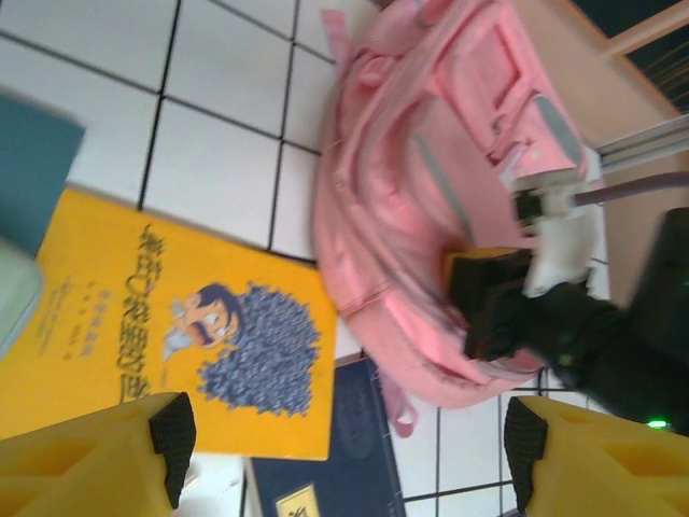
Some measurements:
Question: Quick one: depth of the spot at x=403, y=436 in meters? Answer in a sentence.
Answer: That's 0.39 metres.

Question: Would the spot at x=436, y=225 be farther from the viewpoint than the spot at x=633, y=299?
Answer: Yes

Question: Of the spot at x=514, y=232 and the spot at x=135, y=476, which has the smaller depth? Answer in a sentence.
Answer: The spot at x=135, y=476 is nearer the lens.

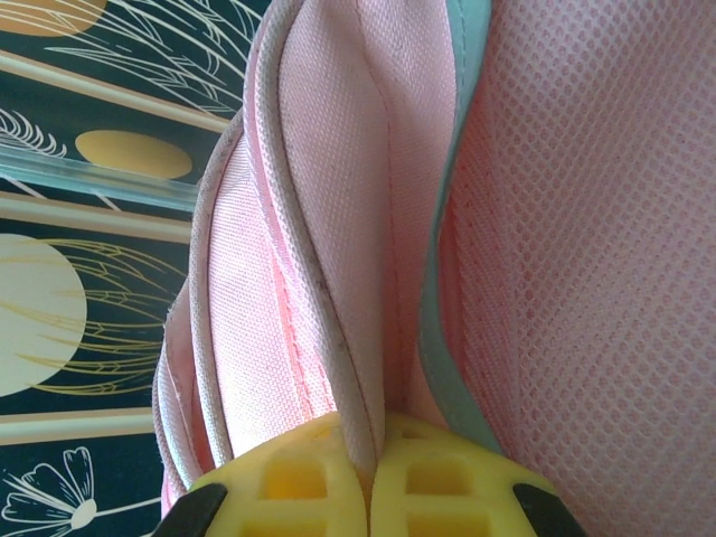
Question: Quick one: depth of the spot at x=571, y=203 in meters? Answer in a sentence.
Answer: That's 0.09 metres.

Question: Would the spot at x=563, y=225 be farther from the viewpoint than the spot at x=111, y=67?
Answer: No

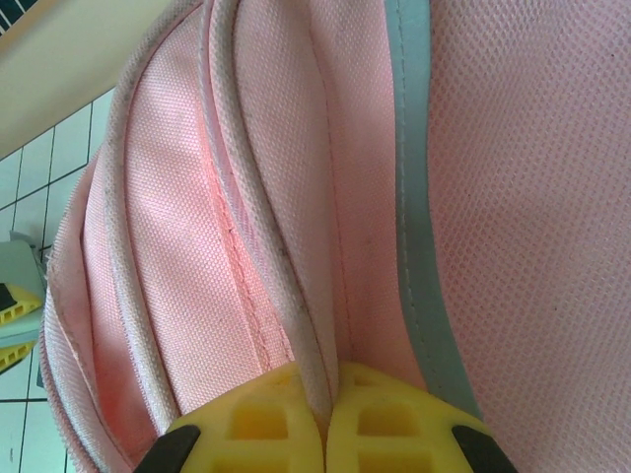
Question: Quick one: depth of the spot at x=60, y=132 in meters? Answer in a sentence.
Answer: That's 0.59 metres.

